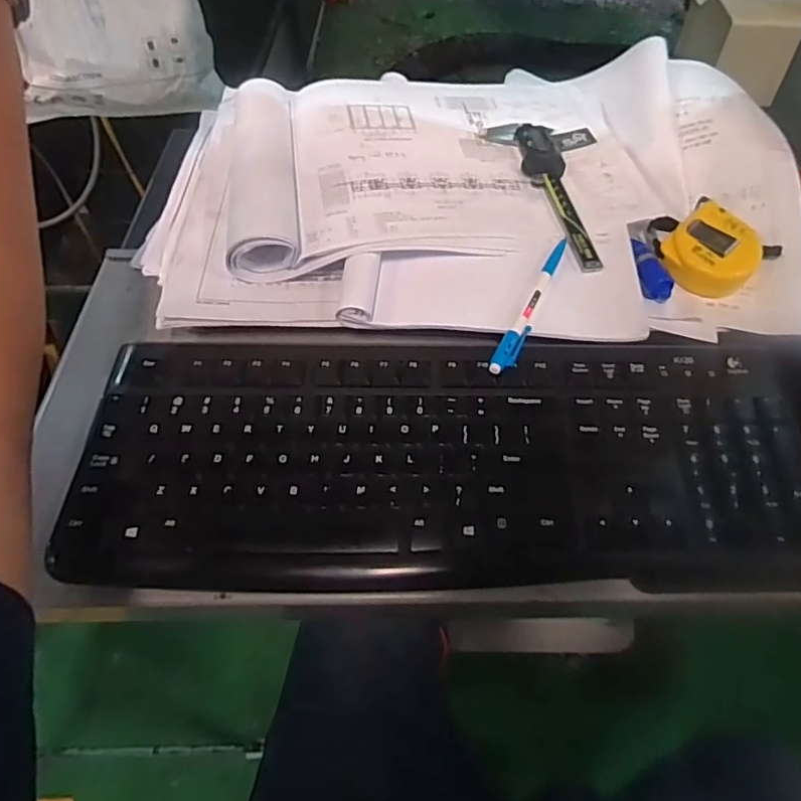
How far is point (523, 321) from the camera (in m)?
0.393
